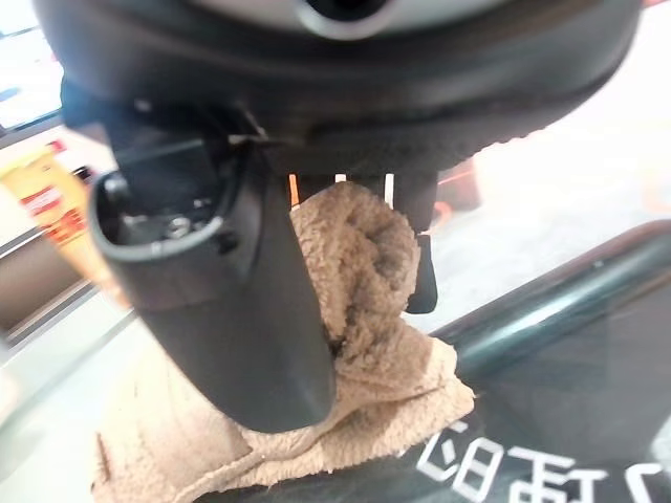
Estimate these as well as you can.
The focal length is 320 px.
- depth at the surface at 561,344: 0.136 metres
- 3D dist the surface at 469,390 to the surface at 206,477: 0.094 metres
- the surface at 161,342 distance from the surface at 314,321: 0.032 metres
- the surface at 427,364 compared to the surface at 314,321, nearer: the surface at 314,321
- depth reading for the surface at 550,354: 0.134 metres
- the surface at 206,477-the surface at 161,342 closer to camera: the surface at 161,342
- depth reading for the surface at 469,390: 0.112 metres
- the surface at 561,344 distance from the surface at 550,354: 0.008 metres
